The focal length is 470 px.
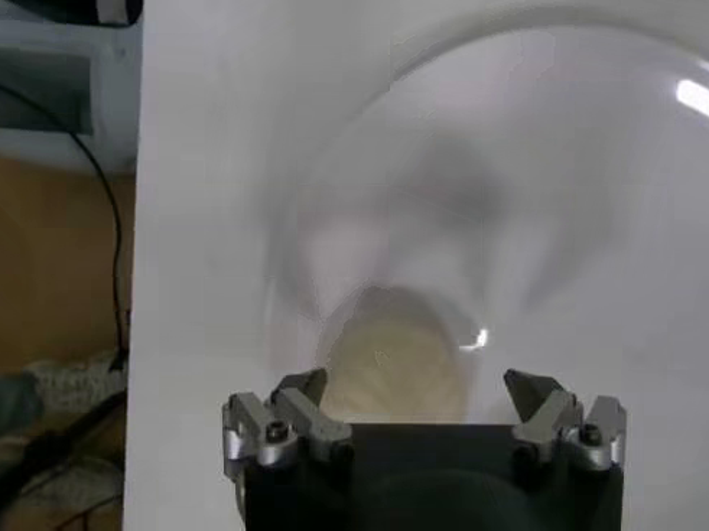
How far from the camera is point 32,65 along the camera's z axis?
0.779 m

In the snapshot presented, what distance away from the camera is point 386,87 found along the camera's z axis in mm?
267

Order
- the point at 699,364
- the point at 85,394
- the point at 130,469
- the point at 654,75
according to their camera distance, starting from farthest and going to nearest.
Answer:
the point at 85,394 → the point at 130,469 → the point at 699,364 → the point at 654,75

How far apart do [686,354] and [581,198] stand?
11.3 centimetres

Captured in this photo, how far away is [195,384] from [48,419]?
783 mm

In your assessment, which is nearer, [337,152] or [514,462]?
[514,462]

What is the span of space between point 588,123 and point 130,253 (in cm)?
98.6

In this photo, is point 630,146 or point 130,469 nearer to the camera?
point 630,146

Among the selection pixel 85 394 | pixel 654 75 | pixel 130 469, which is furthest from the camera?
pixel 85 394

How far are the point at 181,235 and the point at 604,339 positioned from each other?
25.4 cm

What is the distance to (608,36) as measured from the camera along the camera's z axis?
9.26 inches

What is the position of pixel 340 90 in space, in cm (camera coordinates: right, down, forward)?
(-0.8, -9.9, 27.0)

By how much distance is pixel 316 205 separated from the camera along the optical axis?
0.255m

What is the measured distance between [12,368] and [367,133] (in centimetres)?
114.9

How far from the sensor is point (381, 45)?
0.874 ft

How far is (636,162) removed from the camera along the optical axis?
9.93 inches

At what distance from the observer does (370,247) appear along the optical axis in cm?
26.5

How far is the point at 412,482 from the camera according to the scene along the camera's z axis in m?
0.135

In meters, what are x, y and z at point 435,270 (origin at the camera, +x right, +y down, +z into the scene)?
(0.047, 0.003, 0.267)

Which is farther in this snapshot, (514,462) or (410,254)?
(410,254)

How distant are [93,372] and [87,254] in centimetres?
25.1

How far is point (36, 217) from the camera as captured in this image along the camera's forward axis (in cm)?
104.2

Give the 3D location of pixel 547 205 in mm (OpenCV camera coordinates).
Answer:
(110, -34, 260)
